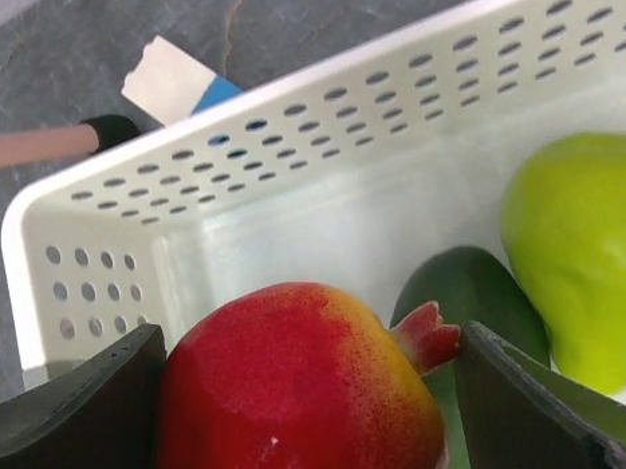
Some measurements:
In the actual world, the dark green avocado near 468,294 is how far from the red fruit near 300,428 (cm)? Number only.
10.0
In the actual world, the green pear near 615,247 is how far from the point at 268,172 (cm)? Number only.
13.6
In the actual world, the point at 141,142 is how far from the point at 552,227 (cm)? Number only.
13.9
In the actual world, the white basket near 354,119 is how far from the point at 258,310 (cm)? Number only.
11.4
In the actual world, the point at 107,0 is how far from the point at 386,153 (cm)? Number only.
18.1
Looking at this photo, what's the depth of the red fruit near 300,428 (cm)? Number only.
10.6
